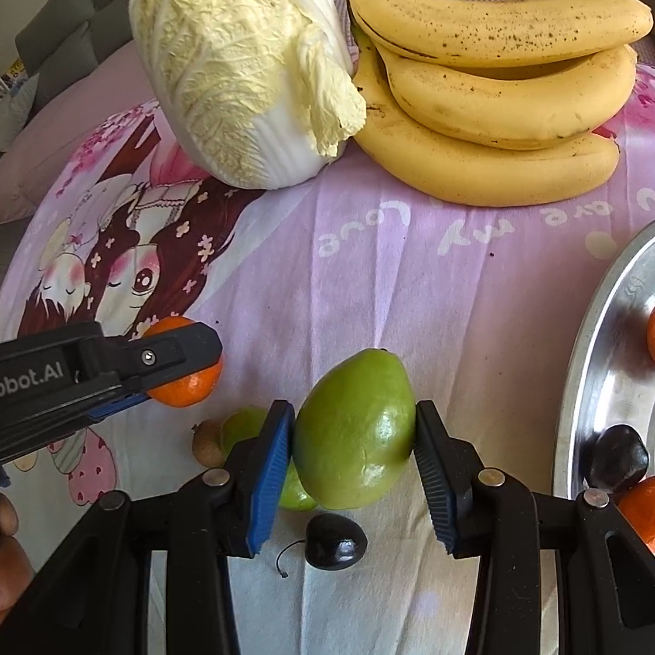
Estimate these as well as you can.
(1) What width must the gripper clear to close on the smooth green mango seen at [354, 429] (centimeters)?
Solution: 4 centimeters
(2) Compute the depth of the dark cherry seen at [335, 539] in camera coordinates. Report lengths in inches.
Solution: 5 inches
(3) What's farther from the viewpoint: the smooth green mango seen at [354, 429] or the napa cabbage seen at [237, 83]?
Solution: the napa cabbage
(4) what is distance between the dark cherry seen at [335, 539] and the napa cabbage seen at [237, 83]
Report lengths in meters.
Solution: 0.20 meters
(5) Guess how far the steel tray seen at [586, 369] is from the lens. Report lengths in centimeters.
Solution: 11 centimeters
